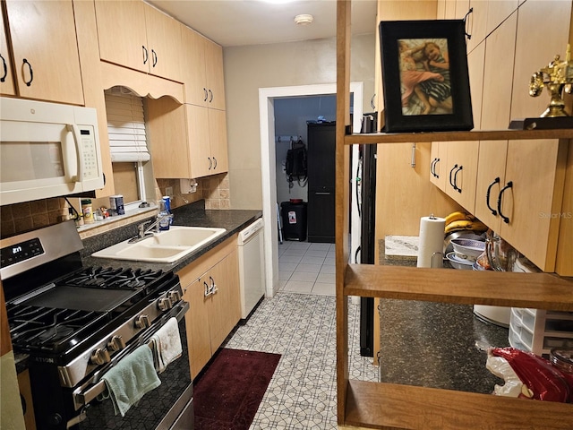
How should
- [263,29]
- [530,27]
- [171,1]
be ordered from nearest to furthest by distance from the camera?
[530,27] < [171,1] < [263,29]

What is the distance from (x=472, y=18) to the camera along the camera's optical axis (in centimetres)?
150

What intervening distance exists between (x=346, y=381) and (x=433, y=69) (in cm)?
83

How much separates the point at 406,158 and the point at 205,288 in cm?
170

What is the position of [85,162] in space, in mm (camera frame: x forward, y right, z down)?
(1794, -971, -253)

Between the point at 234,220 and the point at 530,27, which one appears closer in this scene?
the point at 530,27

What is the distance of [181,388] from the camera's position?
2066 millimetres

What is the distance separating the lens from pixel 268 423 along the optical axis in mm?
2172

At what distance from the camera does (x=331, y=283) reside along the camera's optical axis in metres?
4.29

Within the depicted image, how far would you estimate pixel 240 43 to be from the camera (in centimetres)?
349

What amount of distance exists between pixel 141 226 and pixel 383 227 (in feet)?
5.81

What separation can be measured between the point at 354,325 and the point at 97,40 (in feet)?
9.43

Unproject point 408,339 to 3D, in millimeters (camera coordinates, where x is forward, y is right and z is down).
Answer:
(1478, 486, 493)

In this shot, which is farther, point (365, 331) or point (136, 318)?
point (365, 331)

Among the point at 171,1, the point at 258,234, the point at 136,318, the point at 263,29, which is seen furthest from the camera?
the point at 258,234

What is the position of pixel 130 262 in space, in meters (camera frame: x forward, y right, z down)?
(2.19, -0.92, 0.28)

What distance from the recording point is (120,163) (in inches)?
114

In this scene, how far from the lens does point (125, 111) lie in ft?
9.43

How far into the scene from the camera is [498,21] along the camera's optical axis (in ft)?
3.83

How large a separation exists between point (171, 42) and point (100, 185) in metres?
1.42

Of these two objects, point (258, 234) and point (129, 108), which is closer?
point (129, 108)

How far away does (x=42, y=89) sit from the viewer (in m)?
1.64

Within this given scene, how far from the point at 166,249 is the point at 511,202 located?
2.24 meters
